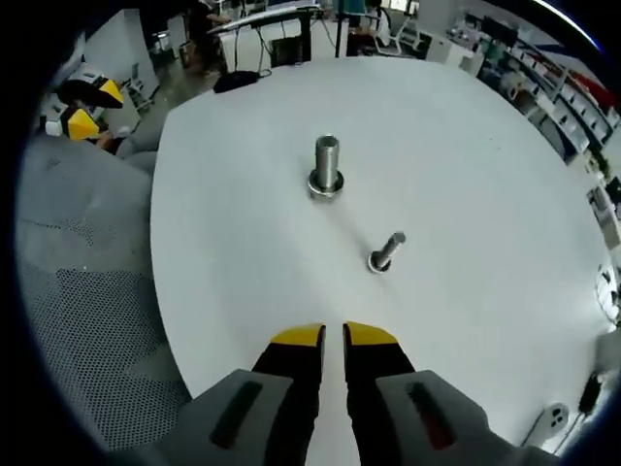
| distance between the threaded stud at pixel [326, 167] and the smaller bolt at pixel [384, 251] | 88 mm |
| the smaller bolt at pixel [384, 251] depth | 145 mm |
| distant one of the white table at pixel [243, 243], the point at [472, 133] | the point at [472, 133] |
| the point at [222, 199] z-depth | 210 mm |
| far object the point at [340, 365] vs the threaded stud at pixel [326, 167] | the threaded stud at pixel [326, 167] |
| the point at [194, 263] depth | 177 mm |
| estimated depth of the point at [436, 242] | 188 mm |
